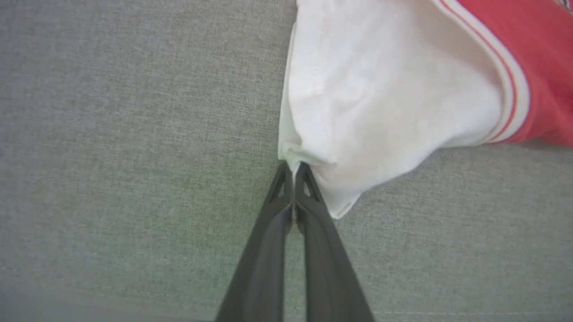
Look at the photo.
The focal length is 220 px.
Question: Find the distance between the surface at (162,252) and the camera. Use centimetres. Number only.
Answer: 9.7

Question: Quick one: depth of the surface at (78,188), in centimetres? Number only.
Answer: 9.6

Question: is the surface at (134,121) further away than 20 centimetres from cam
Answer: No.

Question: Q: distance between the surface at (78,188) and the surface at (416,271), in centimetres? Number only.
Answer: 16.4

